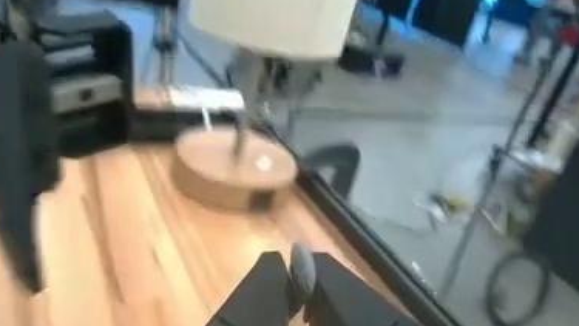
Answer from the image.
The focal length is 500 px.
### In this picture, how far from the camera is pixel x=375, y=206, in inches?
94.1in

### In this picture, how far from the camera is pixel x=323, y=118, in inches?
127.0in

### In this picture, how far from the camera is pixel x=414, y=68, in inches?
194.6in

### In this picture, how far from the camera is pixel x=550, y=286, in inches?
69.2in

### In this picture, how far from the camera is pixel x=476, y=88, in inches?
189.5in

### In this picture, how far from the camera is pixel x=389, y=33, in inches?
201.3in

